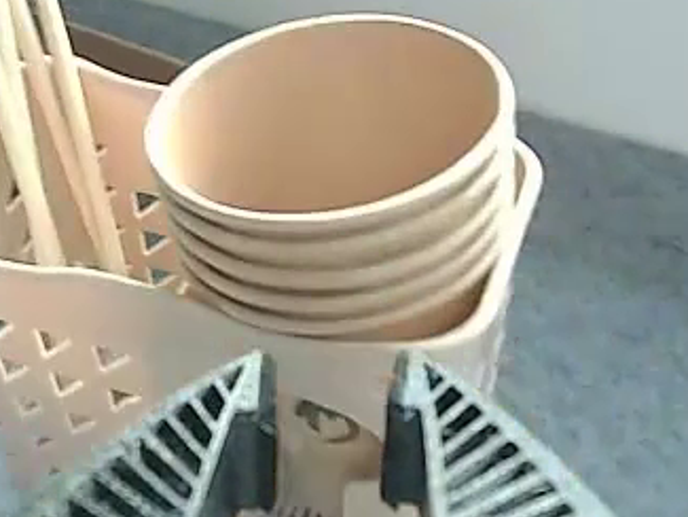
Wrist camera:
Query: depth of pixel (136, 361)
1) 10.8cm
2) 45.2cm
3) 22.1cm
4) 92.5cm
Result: 3)
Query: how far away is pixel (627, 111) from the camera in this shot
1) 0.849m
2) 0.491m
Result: 2)
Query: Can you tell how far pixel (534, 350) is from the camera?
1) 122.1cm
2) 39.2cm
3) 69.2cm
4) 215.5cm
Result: 2)
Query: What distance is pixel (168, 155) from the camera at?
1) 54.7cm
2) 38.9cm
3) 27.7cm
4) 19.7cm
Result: 4)
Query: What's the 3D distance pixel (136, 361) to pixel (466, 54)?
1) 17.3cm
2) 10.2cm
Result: 2)
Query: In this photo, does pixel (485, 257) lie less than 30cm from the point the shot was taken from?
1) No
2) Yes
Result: 2)
